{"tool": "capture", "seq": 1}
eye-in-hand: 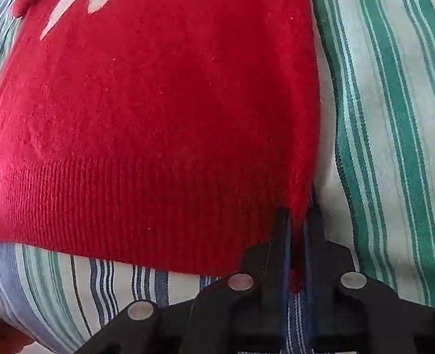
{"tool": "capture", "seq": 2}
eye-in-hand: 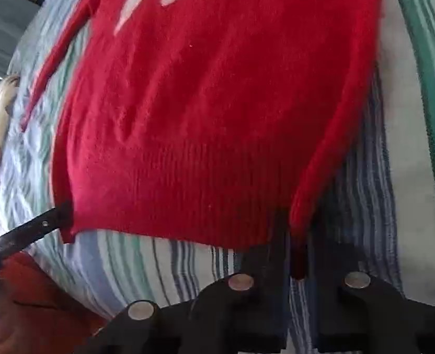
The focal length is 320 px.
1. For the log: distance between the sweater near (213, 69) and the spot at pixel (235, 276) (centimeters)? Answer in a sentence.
I'd say 10 cm.
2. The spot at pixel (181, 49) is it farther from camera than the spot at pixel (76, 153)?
No.
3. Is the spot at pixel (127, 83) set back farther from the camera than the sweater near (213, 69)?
Yes.
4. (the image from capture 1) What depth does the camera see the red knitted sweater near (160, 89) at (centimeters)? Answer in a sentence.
The camera is 13 cm from the red knitted sweater near (160, 89).
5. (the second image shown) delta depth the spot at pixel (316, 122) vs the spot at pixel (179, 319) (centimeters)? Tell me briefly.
By about 3 cm.
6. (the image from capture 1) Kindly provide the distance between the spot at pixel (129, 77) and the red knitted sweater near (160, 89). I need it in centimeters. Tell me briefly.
Roughly 2 cm.
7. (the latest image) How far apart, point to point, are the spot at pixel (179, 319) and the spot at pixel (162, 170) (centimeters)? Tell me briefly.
~10 cm
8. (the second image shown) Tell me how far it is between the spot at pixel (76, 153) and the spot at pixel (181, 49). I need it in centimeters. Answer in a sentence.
That's roughly 15 cm.
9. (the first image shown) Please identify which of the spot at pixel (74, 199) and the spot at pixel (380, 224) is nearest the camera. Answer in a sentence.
The nearer one is the spot at pixel (380, 224).
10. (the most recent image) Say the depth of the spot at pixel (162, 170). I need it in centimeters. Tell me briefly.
Maybe 17 cm.
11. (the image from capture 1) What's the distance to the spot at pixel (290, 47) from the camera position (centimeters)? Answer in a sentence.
The depth is 11 cm.
